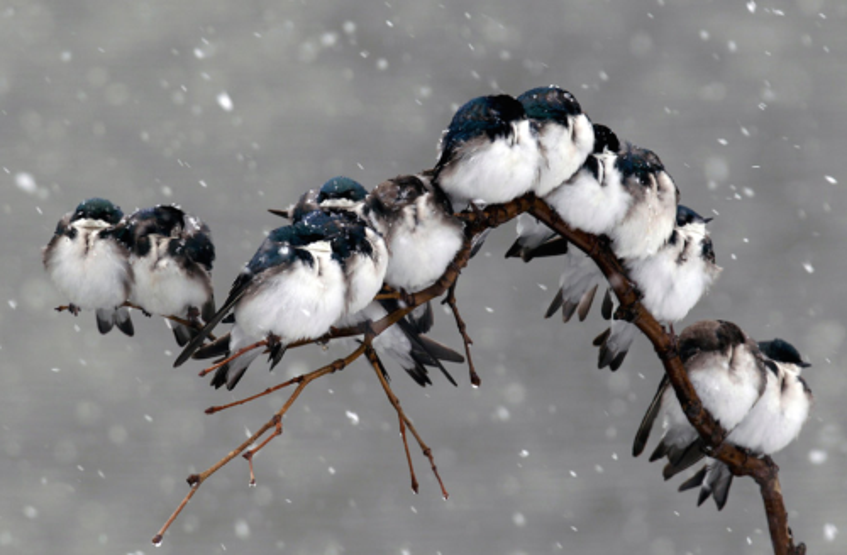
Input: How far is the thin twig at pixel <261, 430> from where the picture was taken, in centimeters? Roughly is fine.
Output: Depth: 107 centimeters.
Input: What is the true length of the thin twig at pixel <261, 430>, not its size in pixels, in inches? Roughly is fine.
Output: I make the thin twig at pixel <261, 430> about 8 inches.
